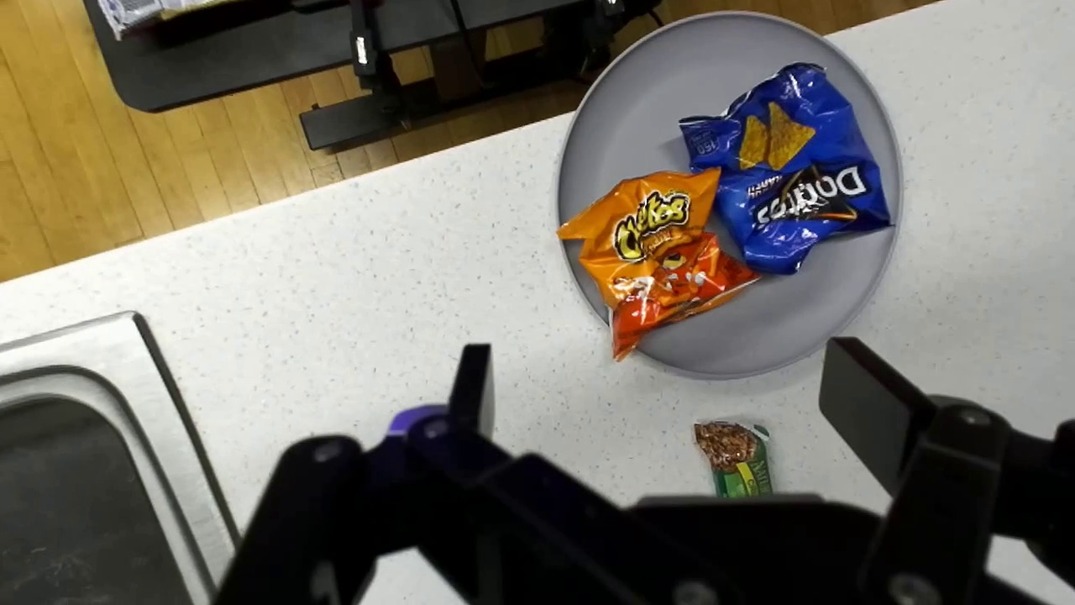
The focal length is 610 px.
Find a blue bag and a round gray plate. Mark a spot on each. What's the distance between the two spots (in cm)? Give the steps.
Blue bag: pixel (800, 194), depth: about 43.1 cm
Round gray plate: pixel (695, 64), depth: about 45.0 cm
Gap across the image: about 12.0 cm
Depth gap = 45.0 - 43.1 = 1.9 cm
Distance = sqrt(gap across the image^2 + depth gap^2) = sqrt(12.0^2 + 1.9^2) = 12.1 cm
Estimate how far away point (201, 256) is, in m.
0.428
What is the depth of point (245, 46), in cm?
49.1
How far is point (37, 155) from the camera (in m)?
1.207
